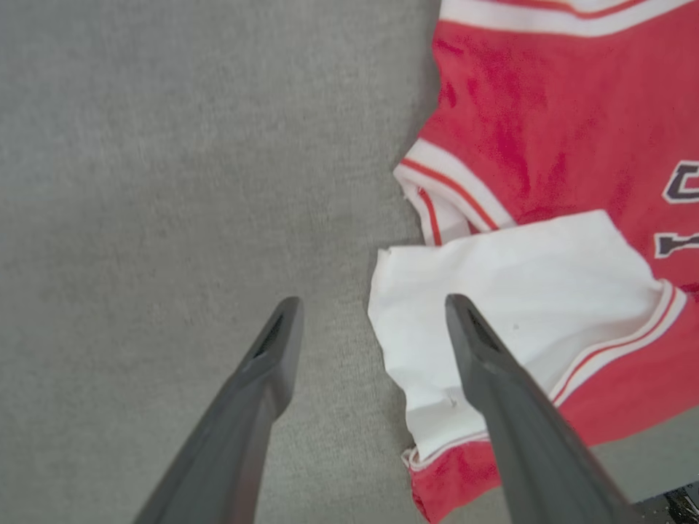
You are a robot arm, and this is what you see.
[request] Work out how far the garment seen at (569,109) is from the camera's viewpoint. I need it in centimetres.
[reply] 15.8
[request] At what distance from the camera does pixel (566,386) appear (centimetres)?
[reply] 16.5
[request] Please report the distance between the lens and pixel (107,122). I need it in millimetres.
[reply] 166
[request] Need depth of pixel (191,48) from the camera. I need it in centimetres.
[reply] 16.2
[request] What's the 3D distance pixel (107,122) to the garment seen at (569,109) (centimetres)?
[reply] 21.4
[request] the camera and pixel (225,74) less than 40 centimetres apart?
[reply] yes
